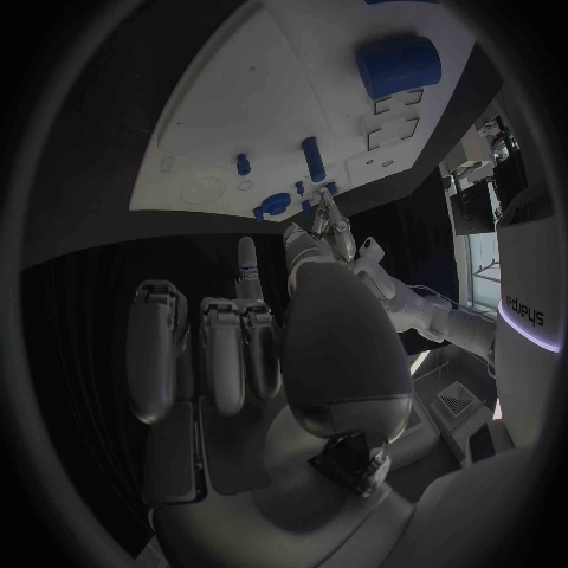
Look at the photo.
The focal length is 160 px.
est. distance pixel (237, 163) to pixel (271, 205) (cm) = 15.9
sensor-to-pixel (271, 205) distance (cm) = 29.3
3D distance between pixel (304, 220) and pixel (368, 163) (cm) = 33.7
pixel (236, 184) depth (from camera) (cm) = 20.8
lens-to-pixel (256, 202) distance (cm) = 29.2
deeper of pixel (304, 220) and pixel (296, 201) = pixel (304, 220)
Euclidean pixel (296, 201)–pixel (256, 202) (cm) = 10.8
pixel (368, 163) z-depth (cm) = 22.4
